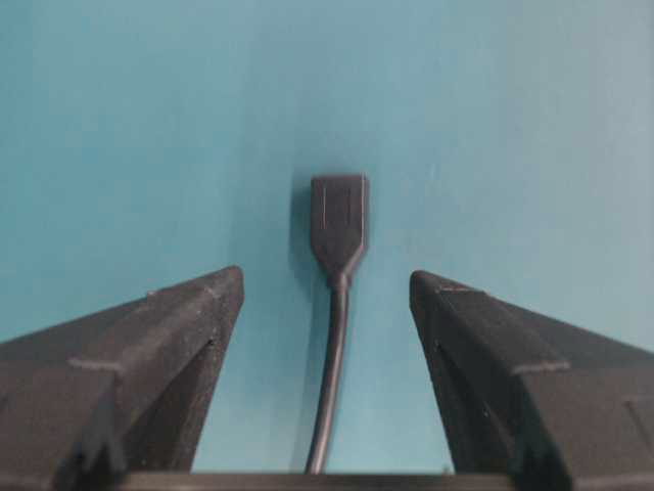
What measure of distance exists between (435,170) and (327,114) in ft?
0.126

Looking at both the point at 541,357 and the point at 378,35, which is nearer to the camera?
the point at 541,357

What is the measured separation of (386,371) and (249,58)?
0.354 ft

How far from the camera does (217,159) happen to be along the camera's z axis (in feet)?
0.678

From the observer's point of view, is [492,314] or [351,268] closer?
[492,314]

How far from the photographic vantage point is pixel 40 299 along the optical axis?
0.205 meters

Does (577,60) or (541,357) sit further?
(577,60)

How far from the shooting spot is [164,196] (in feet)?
0.677

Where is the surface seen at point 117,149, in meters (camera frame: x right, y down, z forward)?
(-0.064, -0.029, 0.208)

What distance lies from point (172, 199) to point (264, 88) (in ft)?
0.151

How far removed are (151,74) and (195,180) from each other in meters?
0.038

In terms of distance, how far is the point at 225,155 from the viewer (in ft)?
0.678

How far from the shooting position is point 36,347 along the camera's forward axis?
8.7 cm

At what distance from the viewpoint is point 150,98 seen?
21.0 centimetres

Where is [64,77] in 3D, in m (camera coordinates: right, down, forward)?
(-0.082, -0.054, 0.211)

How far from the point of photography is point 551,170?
202 millimetres

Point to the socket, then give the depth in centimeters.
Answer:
(338, 221), 19.4 centimeters

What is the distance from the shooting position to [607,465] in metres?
0.064
